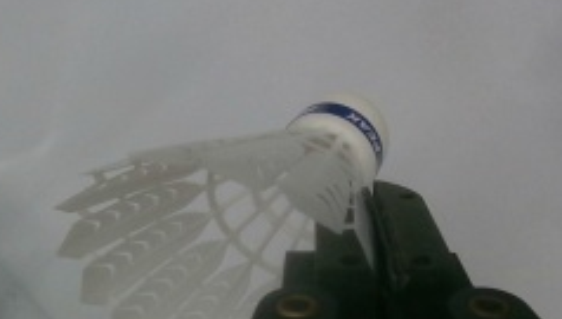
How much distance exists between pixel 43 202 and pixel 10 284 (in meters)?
0.04

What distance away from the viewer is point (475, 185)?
32.3 cm

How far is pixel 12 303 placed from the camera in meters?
0.26

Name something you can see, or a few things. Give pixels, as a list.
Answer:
- white shuttlecock [286, 178]

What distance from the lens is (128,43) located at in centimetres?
31.7

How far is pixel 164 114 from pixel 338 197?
0.22 m

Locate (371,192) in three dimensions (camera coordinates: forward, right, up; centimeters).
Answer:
(11.8, 2.1, -0.8)

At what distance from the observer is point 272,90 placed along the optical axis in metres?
0.32

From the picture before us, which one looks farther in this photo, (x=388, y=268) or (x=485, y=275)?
(x=485, y=275)

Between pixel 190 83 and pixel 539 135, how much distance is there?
23.5 centimetres

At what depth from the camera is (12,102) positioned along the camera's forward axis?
0.29 m

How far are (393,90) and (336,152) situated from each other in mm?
238

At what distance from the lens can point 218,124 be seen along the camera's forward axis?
309 millimetres

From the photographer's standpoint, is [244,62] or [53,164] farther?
[244,62]

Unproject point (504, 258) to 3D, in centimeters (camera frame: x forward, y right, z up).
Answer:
(30.9, 14.0, -6.2)

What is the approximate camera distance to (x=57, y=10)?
0.32 meters

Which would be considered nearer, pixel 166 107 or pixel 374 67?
pixel 166 107

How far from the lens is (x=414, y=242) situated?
0.09 meters
